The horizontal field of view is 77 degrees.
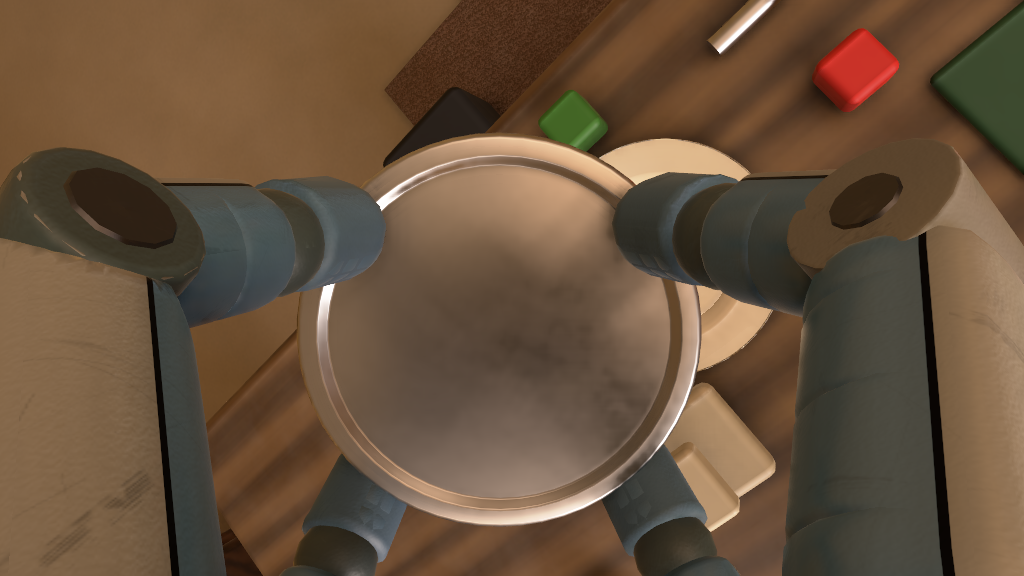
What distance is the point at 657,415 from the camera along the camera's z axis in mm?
154

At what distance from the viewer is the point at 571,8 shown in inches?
50.46

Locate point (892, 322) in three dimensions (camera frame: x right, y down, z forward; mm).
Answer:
(37, 3, 63)

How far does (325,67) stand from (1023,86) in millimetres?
1373

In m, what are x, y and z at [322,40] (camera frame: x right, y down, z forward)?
(-0.436, -0.570, 1.489)

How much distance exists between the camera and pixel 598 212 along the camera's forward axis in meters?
0.147

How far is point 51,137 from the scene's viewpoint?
1809 mm

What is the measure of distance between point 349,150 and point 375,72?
7.25 inches

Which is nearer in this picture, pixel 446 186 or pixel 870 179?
pixel 870 179

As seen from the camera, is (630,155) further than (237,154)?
No

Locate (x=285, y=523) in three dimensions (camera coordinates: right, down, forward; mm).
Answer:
(-228, 237, 651)

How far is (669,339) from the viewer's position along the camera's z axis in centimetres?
15.2

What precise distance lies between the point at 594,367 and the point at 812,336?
0.276ft

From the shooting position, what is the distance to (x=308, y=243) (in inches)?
4.32

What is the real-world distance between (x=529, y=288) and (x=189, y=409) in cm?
9.3

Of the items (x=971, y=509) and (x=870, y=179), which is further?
(x=870, y=179)

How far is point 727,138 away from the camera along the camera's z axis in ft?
1.578

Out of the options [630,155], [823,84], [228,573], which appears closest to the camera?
[823,84]

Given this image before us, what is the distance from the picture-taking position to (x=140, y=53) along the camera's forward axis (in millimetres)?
1675

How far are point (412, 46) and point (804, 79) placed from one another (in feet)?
3.644

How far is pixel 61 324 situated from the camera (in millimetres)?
60

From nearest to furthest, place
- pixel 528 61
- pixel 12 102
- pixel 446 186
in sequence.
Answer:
pixel 446 186 < pixel 528 61 < pixel 12 102

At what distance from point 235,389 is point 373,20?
0.970 metres
